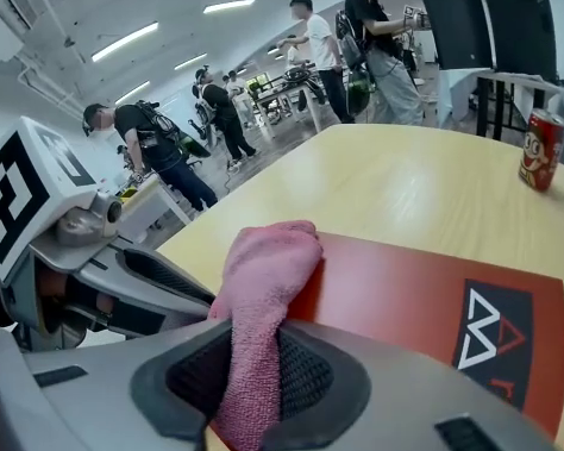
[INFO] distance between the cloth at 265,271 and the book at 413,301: 93 mm
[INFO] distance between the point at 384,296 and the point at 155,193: 1304 mm
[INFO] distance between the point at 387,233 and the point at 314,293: 107 mm
